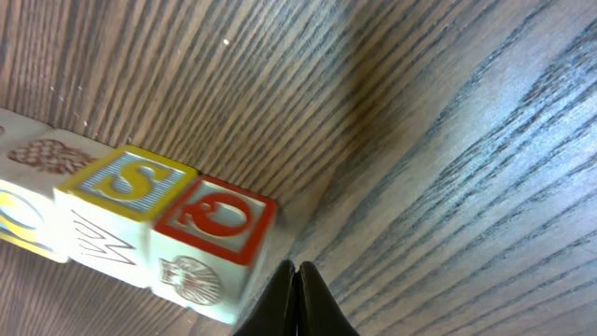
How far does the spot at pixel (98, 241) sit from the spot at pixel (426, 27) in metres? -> 0.109 m
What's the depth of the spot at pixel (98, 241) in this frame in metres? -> The camera is 0.092 m from the spot at pixel (98, 241).
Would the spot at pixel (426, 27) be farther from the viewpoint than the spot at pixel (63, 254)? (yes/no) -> no
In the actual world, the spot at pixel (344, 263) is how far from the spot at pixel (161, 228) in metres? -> Straight line: 0.065 m.
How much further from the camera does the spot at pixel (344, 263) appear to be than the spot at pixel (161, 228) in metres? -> Something like 0.027 m.
